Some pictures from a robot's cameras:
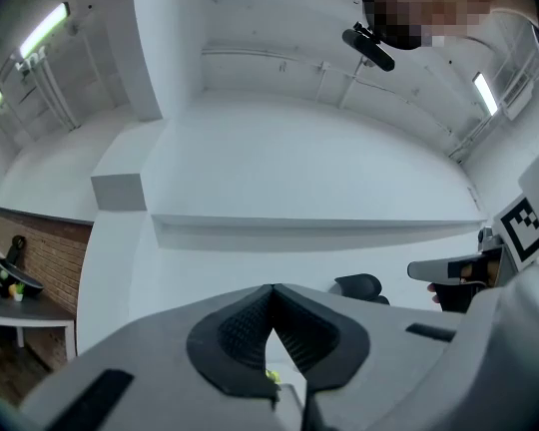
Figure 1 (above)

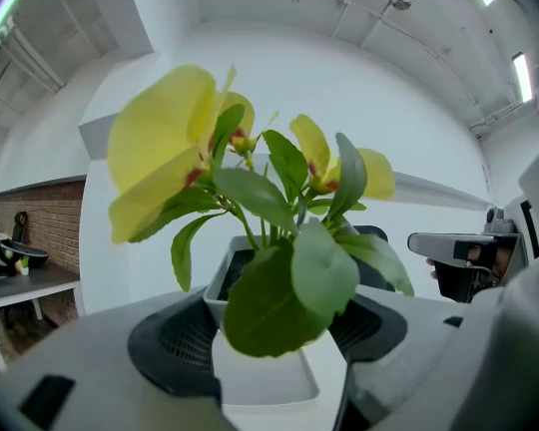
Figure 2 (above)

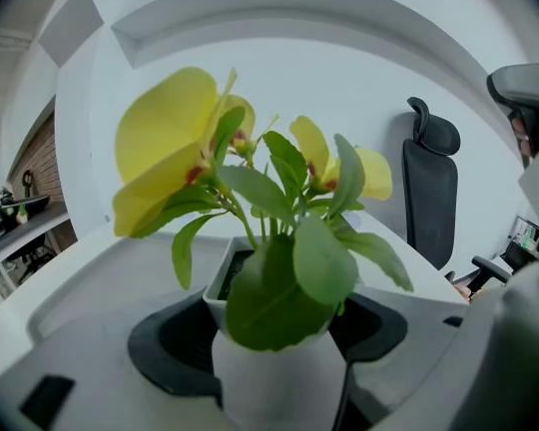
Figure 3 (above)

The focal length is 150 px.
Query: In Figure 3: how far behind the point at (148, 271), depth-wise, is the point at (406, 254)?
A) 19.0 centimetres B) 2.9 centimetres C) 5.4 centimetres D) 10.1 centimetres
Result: C)
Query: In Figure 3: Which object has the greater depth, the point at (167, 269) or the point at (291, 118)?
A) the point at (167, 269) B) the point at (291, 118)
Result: B)
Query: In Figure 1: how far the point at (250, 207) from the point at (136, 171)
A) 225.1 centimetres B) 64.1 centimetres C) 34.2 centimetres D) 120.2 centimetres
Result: B)
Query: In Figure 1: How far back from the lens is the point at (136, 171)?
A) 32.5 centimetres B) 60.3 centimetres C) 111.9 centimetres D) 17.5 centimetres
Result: B)
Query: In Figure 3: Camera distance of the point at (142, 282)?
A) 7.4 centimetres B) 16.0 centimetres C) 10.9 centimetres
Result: B)
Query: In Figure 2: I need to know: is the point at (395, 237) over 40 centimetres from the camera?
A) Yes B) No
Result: A)
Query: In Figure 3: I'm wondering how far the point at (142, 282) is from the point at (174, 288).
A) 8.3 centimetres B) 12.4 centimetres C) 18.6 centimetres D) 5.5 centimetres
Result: D)
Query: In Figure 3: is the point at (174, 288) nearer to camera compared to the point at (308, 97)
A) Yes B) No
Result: A)
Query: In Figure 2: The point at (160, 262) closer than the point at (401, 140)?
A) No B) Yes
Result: B)
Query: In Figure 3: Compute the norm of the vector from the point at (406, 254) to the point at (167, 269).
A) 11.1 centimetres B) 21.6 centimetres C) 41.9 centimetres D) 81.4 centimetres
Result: C)
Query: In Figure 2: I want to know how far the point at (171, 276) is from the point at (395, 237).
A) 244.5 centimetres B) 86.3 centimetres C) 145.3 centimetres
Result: C)
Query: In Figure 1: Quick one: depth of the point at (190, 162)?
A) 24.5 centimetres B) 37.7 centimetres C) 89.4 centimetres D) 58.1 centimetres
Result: C)
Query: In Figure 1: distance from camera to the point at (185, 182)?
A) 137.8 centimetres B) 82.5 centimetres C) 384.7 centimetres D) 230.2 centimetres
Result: B)
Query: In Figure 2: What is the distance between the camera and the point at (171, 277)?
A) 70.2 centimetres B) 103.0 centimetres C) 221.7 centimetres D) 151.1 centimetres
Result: A)
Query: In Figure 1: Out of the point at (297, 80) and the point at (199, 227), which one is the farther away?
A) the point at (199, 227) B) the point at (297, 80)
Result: B)
